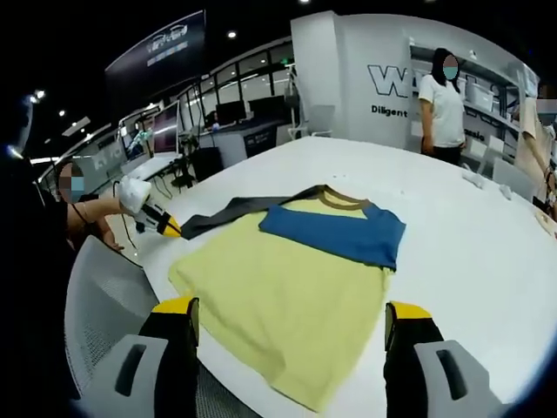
Q: Is the grey sleeve located at 235,209 more remote from the camera than the yellow shirt located at 278,296? Reply YES or NO.
A: YES
Q: How far back from the lens is pixel 293,365?
A: 16.9 centimeters
Q: Which is nearer to the camera, would you say: pixel 359,208 or pixel 220,348?
A: Pixel 220,348
Q: how much deeper in the frame is pixel 249,98 than pixel 241,166
A: 273.0 centimeters
Q: Range to pixel 140,266?
A: 32.3 centimeters
Q: Estimate the distance between the camera and pixel 252,112.
A: 341.9 centimeters
